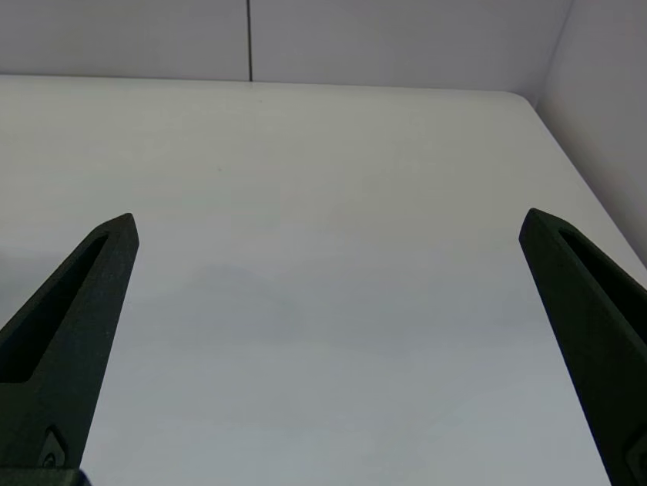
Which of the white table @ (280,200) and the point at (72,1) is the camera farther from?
point at (72,1)
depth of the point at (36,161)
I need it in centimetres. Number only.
48.4
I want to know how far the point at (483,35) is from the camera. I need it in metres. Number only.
0.651
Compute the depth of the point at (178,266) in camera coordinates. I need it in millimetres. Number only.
393
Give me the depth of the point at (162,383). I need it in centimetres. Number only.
30.7
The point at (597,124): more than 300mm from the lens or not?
yes
